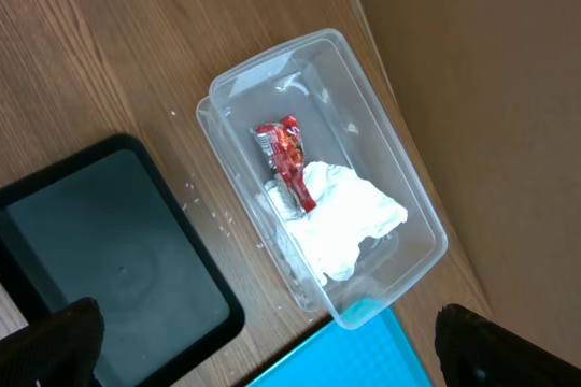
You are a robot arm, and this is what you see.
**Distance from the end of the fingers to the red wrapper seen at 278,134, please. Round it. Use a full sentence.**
From the end effector fingertips to the red wrapper seen at 278,134 it is 39 cm.

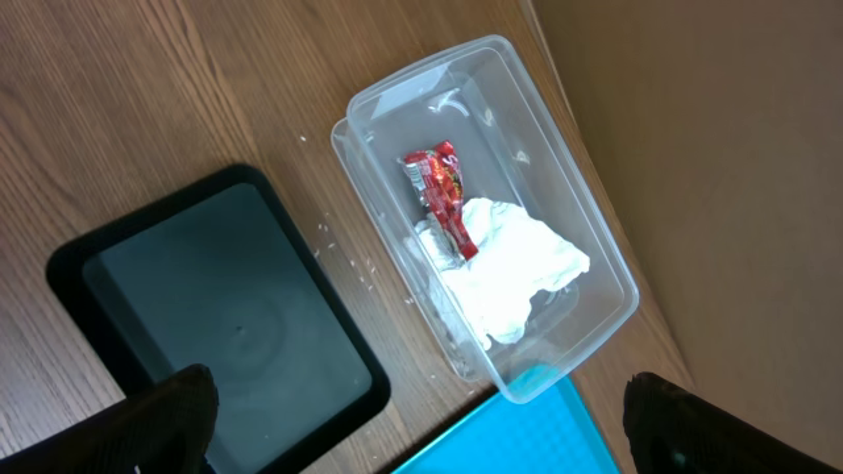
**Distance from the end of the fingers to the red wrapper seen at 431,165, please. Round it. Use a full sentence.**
From the end effector fingertips to the red wrapper seen at 431,165 it is 39 cm.

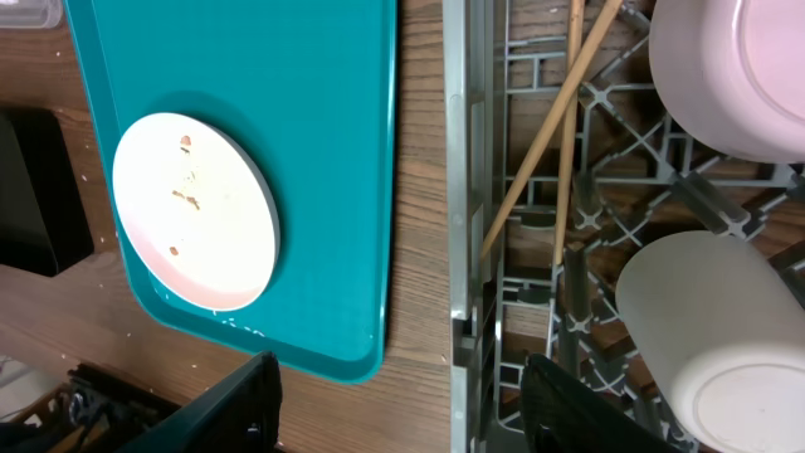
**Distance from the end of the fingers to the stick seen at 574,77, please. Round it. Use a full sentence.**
From the end effector fingertips to the stick seen at 574,77 it is 16 cm.

